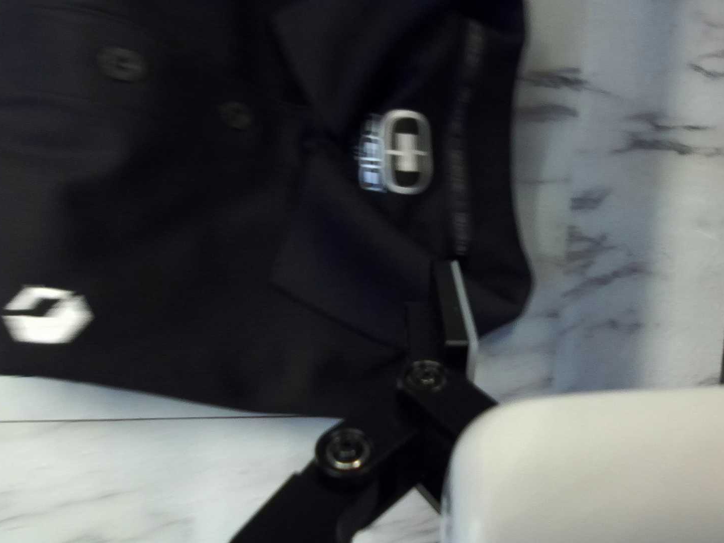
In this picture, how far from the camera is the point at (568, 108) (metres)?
~0.328 m
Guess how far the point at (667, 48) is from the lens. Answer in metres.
~0.351 m
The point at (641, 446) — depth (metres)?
~0.070 m
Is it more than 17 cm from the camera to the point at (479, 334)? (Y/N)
Y
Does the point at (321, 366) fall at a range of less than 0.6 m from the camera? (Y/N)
Y
